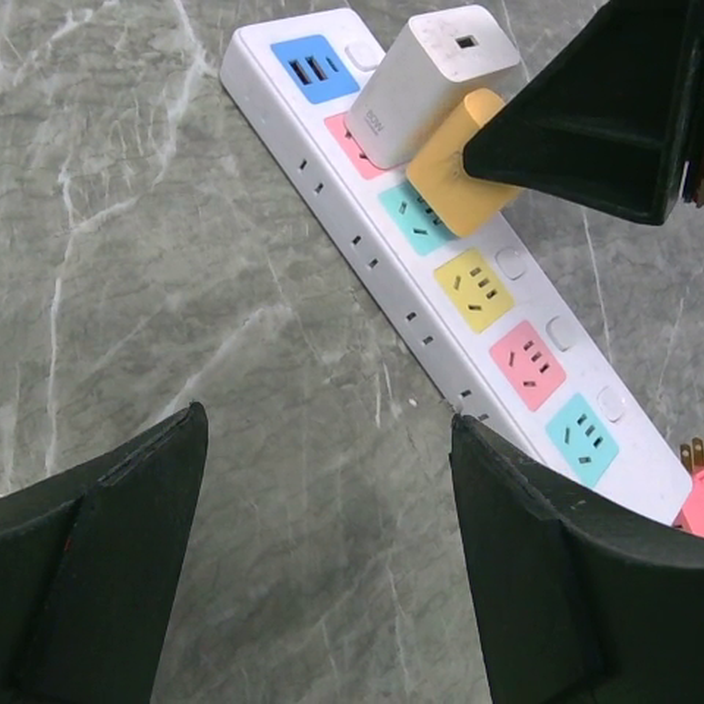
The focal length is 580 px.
fingertip approach offset of the white plug block at [474, 307] (inches) = 3.9
fingertips to the yellow plug adapter (inches) = 5.2
hand lateral shift for the white plug block at [474, 307] (inches; count right as positive) = +2.4
